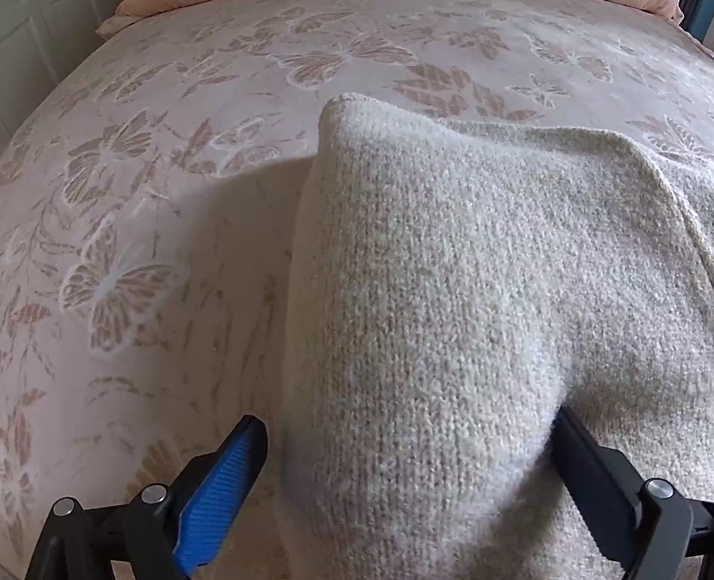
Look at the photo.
### Camera distance of the surface at (363, 392)?
9.4 centimetres

### Which one is less deep in the scene, the surface at (599, 123) or the surface at (598, 346)?
the surface at (598, 346)

### Can you estimate how far the surface at (683, 394) is from the surface at (335, 490)?
12.4 centimetres

### Where along the depth axis is the surface at (335, 490), counting from the camera?
8.5 centimetres

